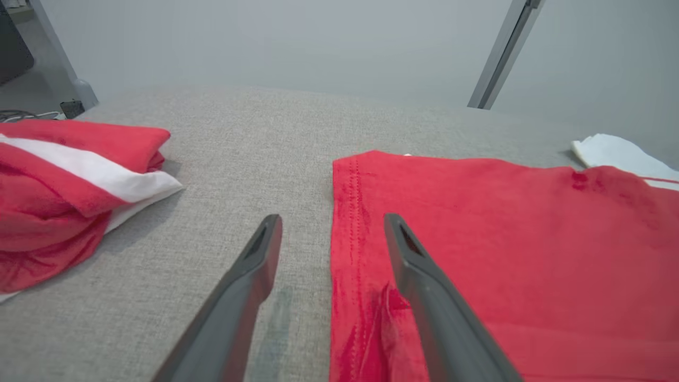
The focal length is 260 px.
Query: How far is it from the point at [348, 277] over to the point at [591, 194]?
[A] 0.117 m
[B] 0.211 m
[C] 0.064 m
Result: B
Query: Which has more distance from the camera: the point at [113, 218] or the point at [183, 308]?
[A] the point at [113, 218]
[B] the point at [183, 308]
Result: A
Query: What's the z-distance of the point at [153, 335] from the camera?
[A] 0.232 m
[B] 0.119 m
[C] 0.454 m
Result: B
